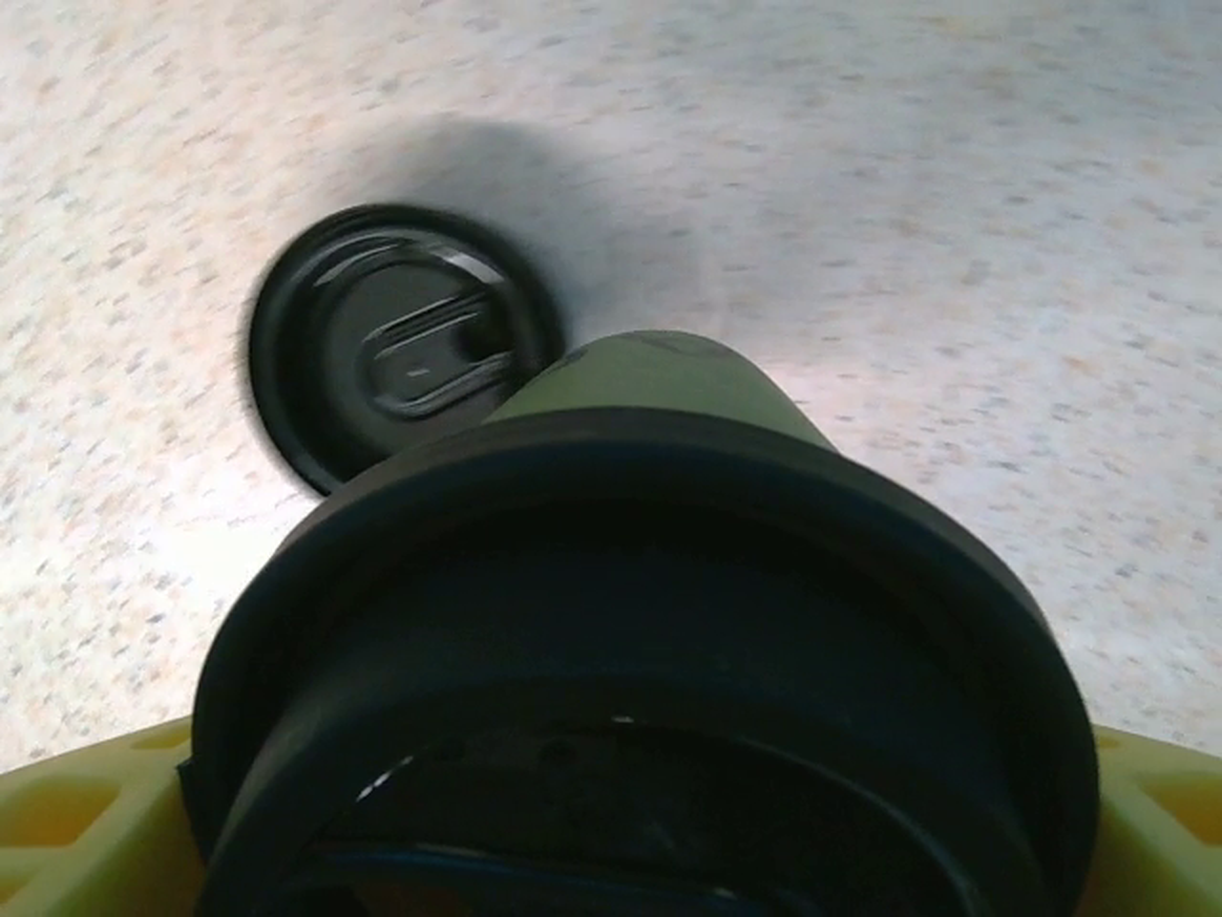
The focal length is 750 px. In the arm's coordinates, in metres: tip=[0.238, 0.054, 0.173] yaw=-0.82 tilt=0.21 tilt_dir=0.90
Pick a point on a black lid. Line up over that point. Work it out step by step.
Black lid: pixel (401, 319)
Going straight down, the gripper lands at: (636, 444)
Offset right in the image ≈ -0.068 m
Offset up in the image ≈ 0.044 m
Image right, in the arm's axes = (cos(yaw), sin(yaw)) = (cos(-0.82), sin(-0.82)) = (0.682, -0.731)
Image up, in the arm's axes = (-sin(yaw), cos(yaw)) = (0.731, 0.682)
Move = offset right × image right + offset up × image up = -0.068 × (0.682, -0.731) + 0.044 × (0.731, 0.682) = (-0.014, 0.080) m
Target = tip + move = (0.238, 0.054) + (-0.014, 0.080) = (0.224, 0.134) m
Length of the move = √((-0.014)² + 0.080²) = 0.081 m
Lined up before the move (within 0.02 m)? 0.081 ≥ 0.02, so no
